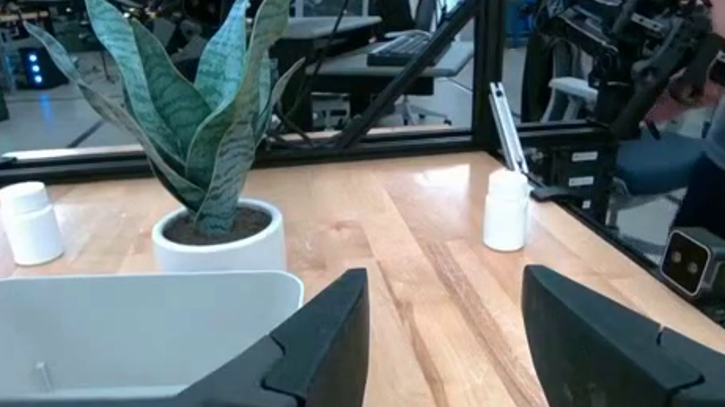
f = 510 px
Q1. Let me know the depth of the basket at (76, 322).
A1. About 31.6 cm

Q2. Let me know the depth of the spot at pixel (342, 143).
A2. About 75.8 cm

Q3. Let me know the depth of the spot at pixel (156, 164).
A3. About 34.9 cm

